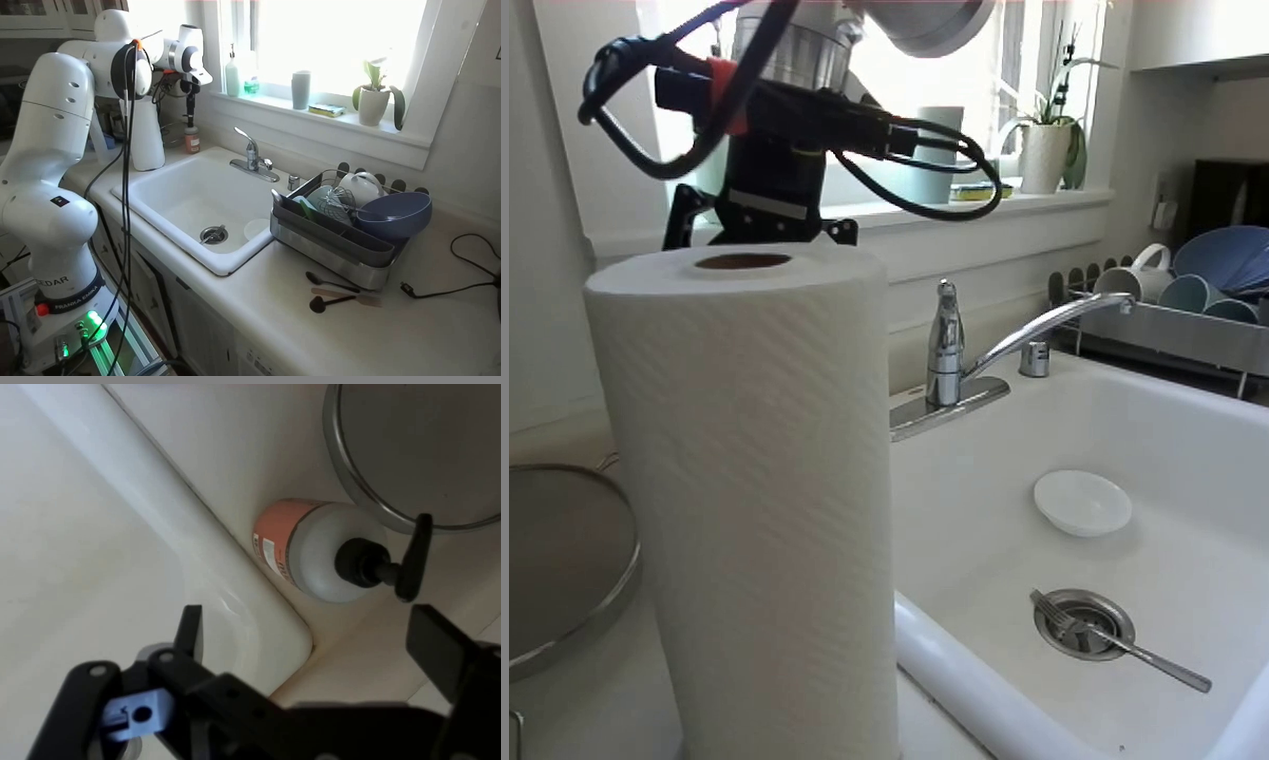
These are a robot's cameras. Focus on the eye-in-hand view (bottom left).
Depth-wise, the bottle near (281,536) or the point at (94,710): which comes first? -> The point at (94,710)
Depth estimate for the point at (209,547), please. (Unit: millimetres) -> 341 mm
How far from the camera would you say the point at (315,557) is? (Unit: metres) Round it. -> 0.24 m
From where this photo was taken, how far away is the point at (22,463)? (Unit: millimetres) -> 449 mm
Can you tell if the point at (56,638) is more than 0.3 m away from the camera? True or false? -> True
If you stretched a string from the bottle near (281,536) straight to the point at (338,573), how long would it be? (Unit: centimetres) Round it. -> 5 cm
